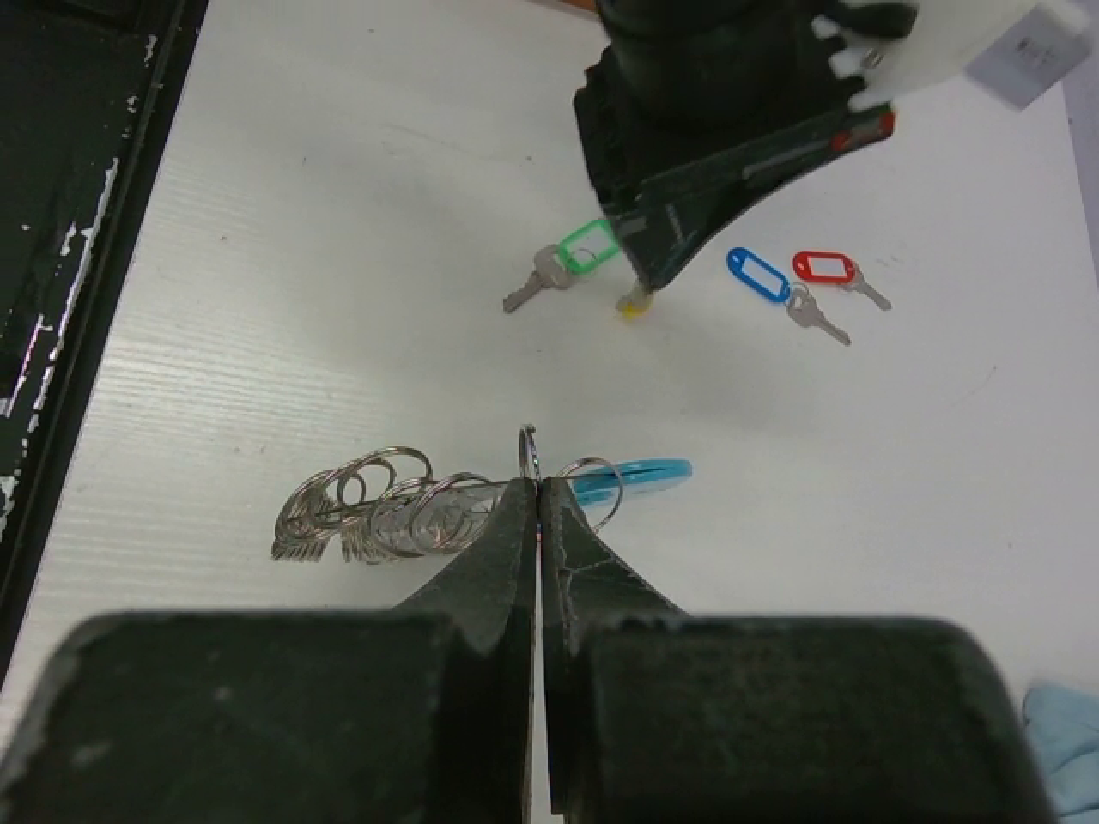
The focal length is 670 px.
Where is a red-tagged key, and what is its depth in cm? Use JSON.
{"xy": [818, 266], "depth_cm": 44.2}
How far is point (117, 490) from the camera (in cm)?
26.4
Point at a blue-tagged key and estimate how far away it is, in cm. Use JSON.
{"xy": [749, 266], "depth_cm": 41.9}
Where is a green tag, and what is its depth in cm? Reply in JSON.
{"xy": [589, 248], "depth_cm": 37.6}
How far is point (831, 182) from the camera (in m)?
0.471
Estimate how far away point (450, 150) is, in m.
0.359
